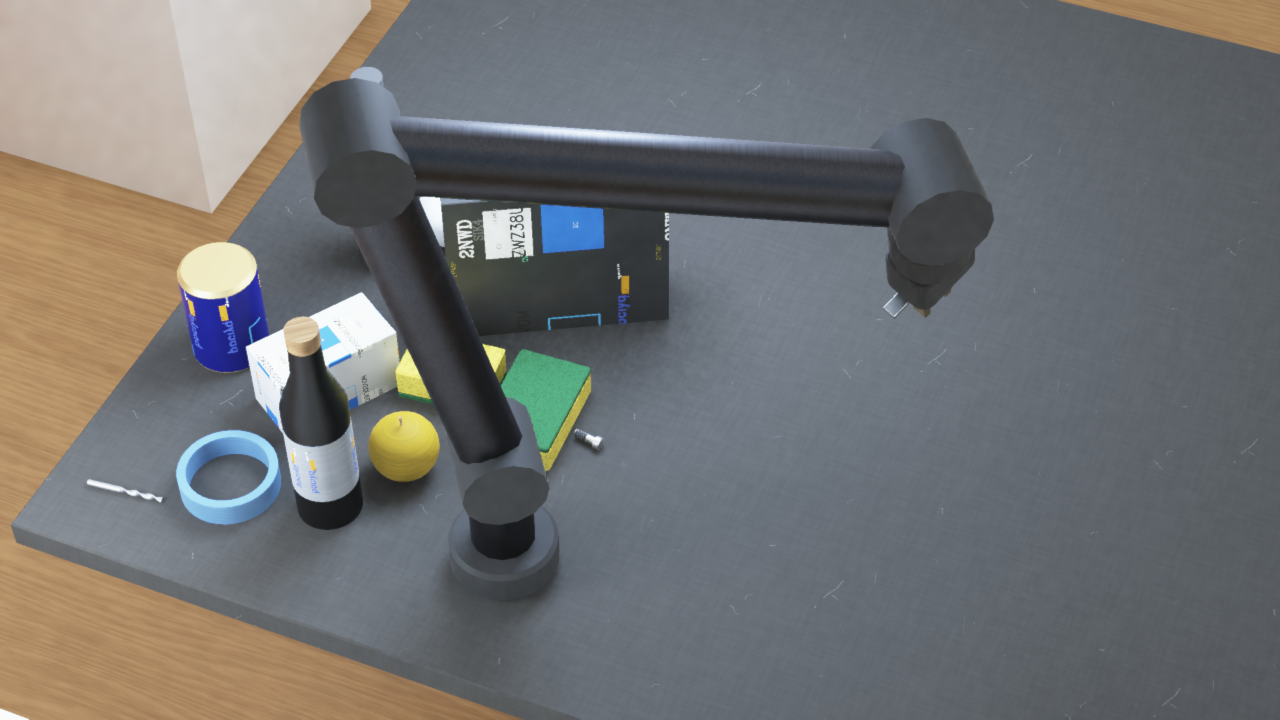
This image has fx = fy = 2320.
**Determine whether the can @ (222, 305) is positioned at a distance of less than 1 m from the camera.**
nope

**From where this photo was taken, how far away is pixel (272, 370)?**
about 2.13 m

**camera to the box @ (556, 265) distance pls**
about 2.20 m

**How far away does pixel (547, 427) sit from the point where this was shot?**
about 2.13 m

**How far is pixel (988, 339) from where the picture was taken?**
about 2.25 m

**How far does pixel (532, 416) lie from the point of view of this shot?**
about 2.14 m

**What's the z-distance of pixel (268, 338) from the camera?**
about 2.16 m

